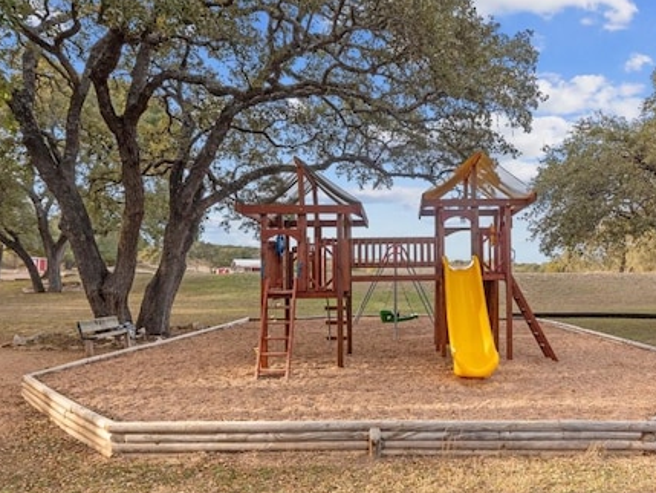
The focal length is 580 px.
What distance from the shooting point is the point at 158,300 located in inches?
469

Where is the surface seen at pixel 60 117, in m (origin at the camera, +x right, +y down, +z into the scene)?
(-8.80, -4.28, 20.19)

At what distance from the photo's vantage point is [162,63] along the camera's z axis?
12019 mm

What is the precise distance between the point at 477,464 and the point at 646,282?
30.8 meters

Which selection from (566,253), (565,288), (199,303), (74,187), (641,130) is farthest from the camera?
(565,288)

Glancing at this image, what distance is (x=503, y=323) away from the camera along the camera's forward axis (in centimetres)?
1375

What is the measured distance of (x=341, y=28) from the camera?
918 centimetres

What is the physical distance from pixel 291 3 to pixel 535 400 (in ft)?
21.9

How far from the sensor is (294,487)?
3954mm

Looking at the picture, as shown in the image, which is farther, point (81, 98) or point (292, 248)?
point (81, 98)

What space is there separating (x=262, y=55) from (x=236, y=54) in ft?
2.57

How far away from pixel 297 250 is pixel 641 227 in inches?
398

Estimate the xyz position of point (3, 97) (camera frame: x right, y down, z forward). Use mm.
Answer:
(-3440, -1593, 6567)

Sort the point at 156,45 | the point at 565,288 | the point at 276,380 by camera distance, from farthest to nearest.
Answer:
1. the point at 565,288
2. the point at 156,45
3. the point at 276,380

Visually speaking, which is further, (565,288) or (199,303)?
(565,288)

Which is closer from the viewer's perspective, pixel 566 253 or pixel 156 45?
pixel 156 45

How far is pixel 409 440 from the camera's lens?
14.7 feet

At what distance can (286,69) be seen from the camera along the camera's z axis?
10.5 meters

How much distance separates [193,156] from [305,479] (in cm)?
1038

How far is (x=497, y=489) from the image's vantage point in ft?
12.3

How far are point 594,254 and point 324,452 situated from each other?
13.5 metres

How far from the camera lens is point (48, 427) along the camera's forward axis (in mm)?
5690

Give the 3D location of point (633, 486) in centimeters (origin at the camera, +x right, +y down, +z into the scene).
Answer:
(205, 161, 371)
